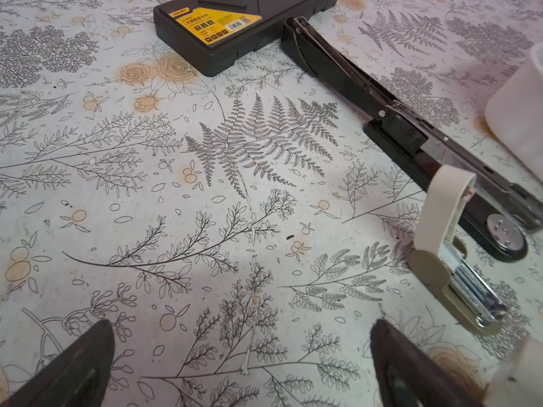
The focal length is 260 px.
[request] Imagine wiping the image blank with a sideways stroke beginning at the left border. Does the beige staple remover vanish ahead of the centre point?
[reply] no
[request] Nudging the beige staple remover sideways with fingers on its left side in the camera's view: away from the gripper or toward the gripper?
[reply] away from the gripper
